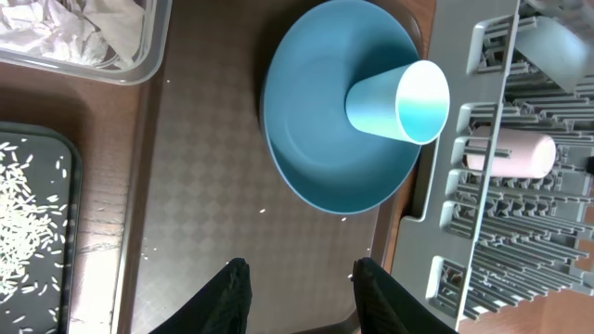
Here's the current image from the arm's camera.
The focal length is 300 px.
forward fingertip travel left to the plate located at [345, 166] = 24.0 cm
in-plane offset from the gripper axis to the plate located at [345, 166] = 5.3 cm to the right, 7.9 cm down
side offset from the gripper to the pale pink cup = 28.6 cm to the right
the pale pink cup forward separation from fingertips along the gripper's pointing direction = 26.5 cm
